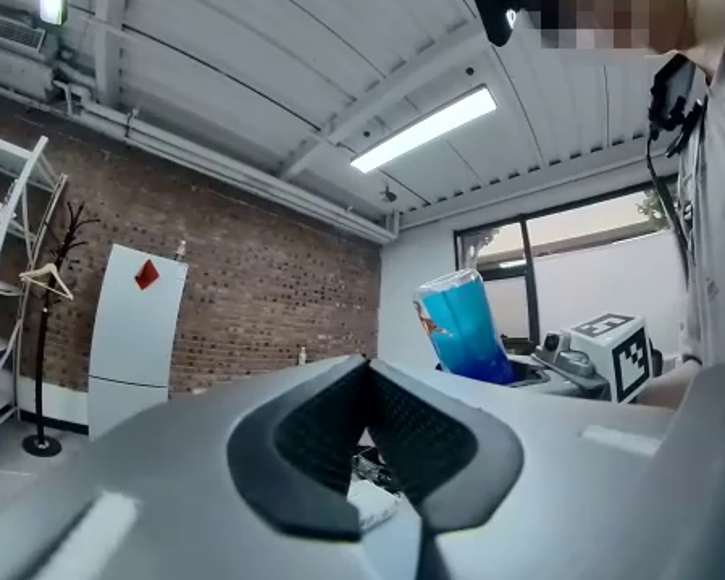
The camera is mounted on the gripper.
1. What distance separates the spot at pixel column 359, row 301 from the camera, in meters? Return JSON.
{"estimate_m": 3.513}
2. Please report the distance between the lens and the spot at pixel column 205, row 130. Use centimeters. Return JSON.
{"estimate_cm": 184.6}
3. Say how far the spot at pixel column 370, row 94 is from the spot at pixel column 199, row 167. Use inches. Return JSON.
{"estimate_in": 68.2}
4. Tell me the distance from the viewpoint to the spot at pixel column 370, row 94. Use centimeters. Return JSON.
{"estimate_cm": 140.4}
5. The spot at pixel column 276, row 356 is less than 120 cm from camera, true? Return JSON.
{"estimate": false}
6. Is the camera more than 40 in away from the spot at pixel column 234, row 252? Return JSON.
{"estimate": true}
